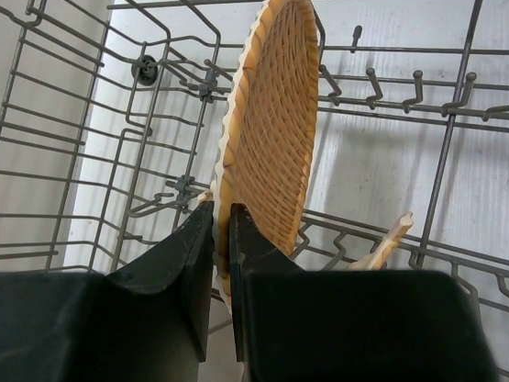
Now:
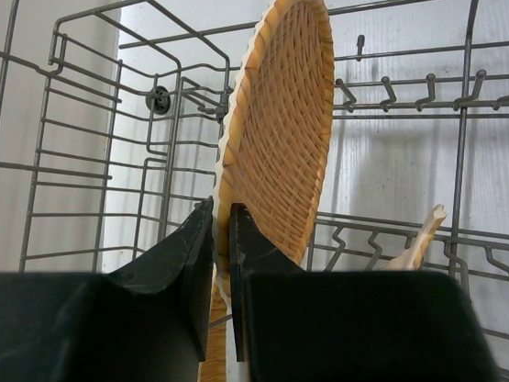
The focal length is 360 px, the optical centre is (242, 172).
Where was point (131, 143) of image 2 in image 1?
[109, 111]
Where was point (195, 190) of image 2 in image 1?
[171, 168]
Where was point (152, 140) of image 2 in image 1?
[133, 110]
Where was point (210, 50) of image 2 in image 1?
[201, 23]
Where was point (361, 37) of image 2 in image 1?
[359, 27]
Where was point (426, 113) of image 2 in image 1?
[413, 116]
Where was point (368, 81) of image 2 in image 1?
[360, 75]
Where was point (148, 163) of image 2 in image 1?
[125, 134]
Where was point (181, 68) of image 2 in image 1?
[170, 38]
